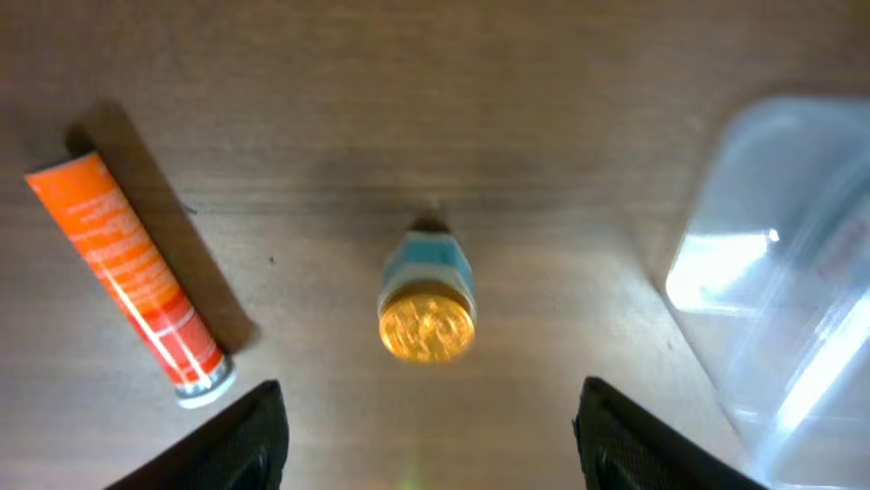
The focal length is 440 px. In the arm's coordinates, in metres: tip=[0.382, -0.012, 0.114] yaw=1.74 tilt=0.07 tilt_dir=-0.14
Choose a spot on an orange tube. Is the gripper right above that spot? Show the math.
Orange tube: at (76, 189)
Spot straight below the gripper: (441, 183)
Offset right in the picture ≈ -0.151 m
Offset up in the picture ≈ 0.006 m
Picture right, in the arm's axes = (cos(yaw), sin(yaw)) = (cos(1.74), sin(1.74)) = (-0.168, 0.986)
Picture up, in the arm's axes = (-sin(yaw), cos(yaw)) = (-0.986, -0.168)
Move = offset right × picture right + offset up × picture up = -0.151 × (-0.168, 0.986) + 0.006 × (-0.986, -0.168) = (0.019, -0.150) m
Target = tip + move = (0.382, -0.012) + (0.019, -0.150) = (0.401, -0.162) m
Distance to move = √(0.019² + (-0.150)²) = 0.151 m
Lined up (within 0.02 m)? 0.151 ≥ 0.02, so no
